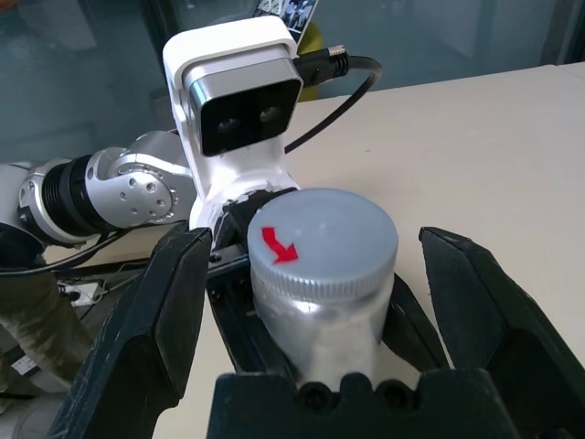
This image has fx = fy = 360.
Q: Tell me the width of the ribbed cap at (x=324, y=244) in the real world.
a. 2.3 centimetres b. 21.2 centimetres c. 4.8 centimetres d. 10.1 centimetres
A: c
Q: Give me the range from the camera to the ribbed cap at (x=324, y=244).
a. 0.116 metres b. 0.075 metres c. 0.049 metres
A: a
